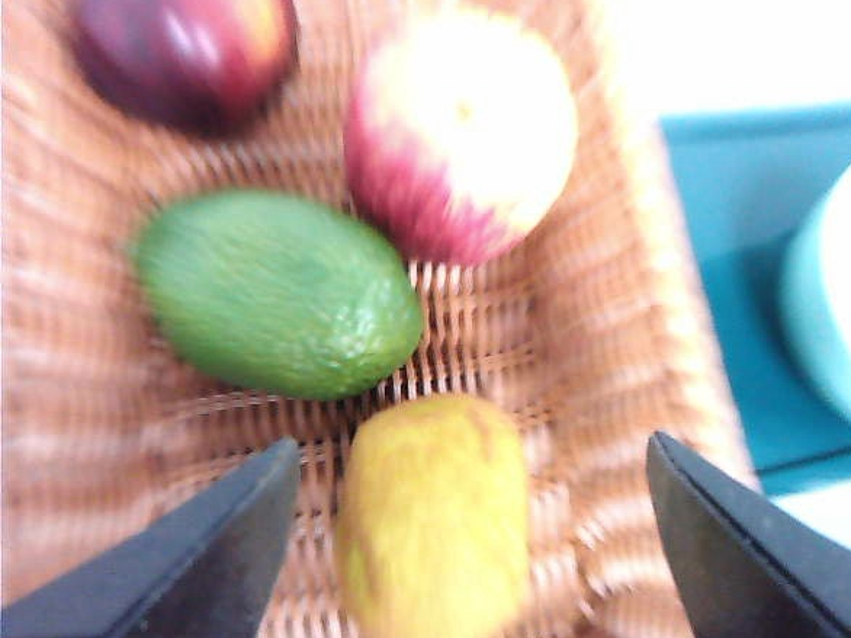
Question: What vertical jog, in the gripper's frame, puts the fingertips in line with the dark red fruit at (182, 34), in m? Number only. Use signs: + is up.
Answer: +0.075

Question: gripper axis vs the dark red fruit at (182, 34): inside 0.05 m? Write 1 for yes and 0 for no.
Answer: 0

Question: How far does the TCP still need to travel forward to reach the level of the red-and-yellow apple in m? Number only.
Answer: 0.082

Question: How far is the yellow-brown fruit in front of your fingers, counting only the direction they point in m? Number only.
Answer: 0.034

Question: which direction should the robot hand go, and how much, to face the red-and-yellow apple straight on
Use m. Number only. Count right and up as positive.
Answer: [-0.006, +0.048]

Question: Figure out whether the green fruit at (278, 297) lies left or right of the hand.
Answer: left

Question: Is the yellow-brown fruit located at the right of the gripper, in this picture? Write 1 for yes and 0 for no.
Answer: 0

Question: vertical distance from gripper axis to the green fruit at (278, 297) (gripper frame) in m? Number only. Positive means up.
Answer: +0.008

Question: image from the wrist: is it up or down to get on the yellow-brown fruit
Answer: down

